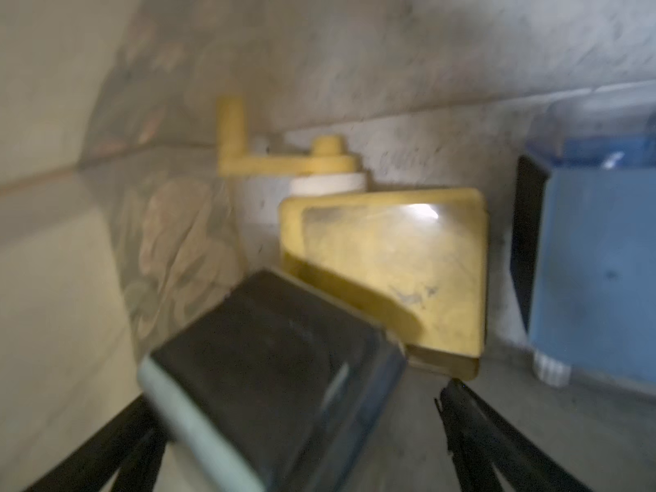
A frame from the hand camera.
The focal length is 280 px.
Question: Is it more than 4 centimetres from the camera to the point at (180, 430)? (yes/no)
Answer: yes

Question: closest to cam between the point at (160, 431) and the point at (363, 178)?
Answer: the point at (160, 431)

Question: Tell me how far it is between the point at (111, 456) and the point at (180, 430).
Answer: approximately 1.6 centimetres

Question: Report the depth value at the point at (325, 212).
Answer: approximately 10.8 centimetres

